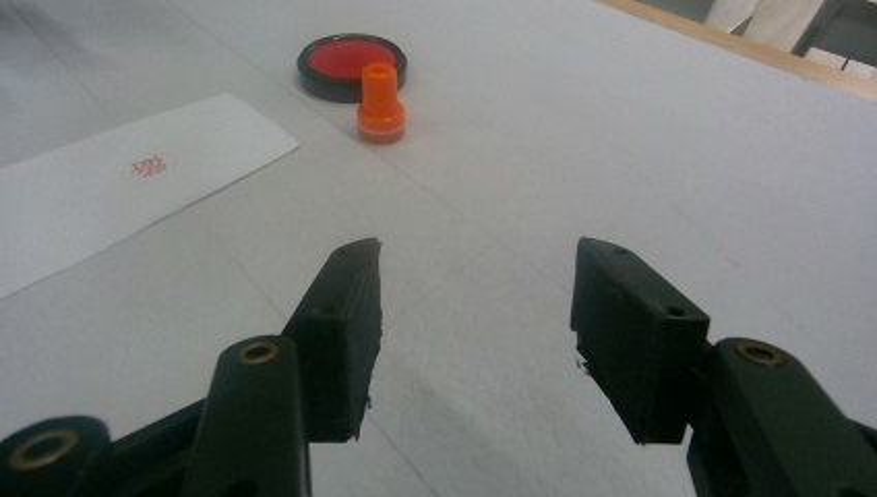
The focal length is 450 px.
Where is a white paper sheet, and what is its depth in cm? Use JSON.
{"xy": [89, 191], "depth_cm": 20.9}
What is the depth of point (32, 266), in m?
0.180
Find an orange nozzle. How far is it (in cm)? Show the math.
Pixel: (381, 110)
Opposite edges: (381, 63), (381, 143)
Span in pixels = 143 − 63 = 80 px
Actual span ≈ 4.1 cm
Depth = focal length × actual span ÷ span in pixels = 450 × 4.1 ÷ 80 = 23.1 cm
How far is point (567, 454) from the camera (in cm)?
14.3
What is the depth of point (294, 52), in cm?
31.2
